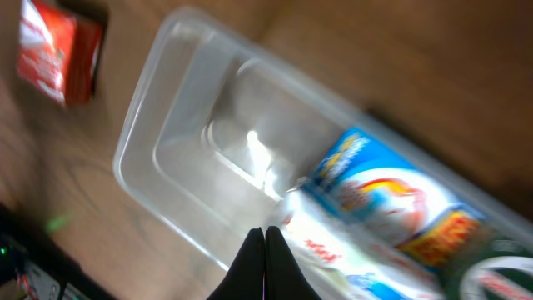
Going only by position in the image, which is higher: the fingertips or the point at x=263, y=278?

the fingertips

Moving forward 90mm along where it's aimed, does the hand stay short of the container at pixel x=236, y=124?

yep

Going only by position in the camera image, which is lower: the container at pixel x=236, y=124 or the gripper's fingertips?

the gripper's fingertips

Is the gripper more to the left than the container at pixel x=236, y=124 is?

nope

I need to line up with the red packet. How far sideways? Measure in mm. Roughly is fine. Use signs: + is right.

-186

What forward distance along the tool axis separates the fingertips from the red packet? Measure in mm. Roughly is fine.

190

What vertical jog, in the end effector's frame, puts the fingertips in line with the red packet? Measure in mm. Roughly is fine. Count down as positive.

-62

